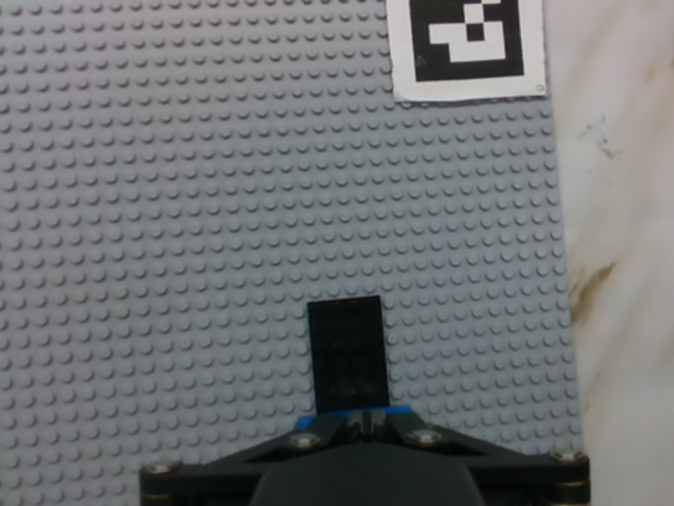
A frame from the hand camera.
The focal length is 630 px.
Looking at this photo, what's the depth of the black brick at (348,356)?
Options: 0.622 meters | 0.183 meters | 0.275 meters | 0.413 meters
Answer: 0.275 meters
I want to know how far the grey baseplate at (134,211) is from the camera.
Options: 0.537 meters | 0.271 meters
Answer: 0.271 meters
Report the depth value at the spot at (530,118).
Options: 0.285 meters | 0.618 meters
Answer: 0.285 meters
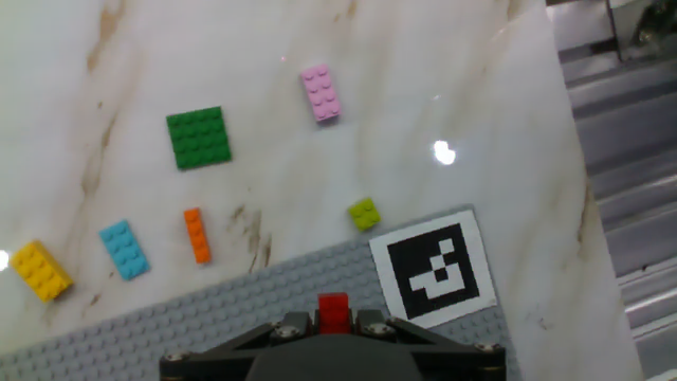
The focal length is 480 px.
Looking at this photo, what's the depth of the black-and-white corner marker at (436,264)?
Options: 0.310 meters | 0.186 meters | 0.519 meters
Answer: 0.310 meters
I want to know how far the marble table at (424,95) is from the camera.
Options: 0.318 meters | 0.166 meters | 1.158 meters | 0.606 meters
Answer: 0.318 meters
Report the depth value at the spot at (634,364).
Options: 0.329 meters | 0.161 meters | 0.078 meters
Answer: 0.329 meters
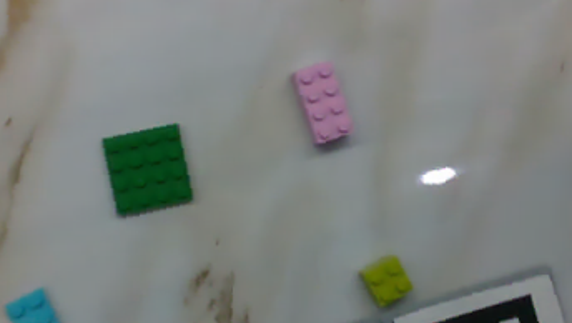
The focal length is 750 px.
Looking at this photo, what's the depth of the spot at (170,122)?
Options: 0.054 meters | 0.173 meters | 0.312 meters | 0.096 meters
Answer: 0.312 meters
I want to know how far the spot at (483,277) is from the camera.
Options: 0.162 meters | 0.331 meters | 0.080 meters
Answer: 0.331 meters
Report the depth value at the spot at (240,62).
Options: 1.380 meters | 0.318 meters | 0.663 meters
Answer: 0.318 meters
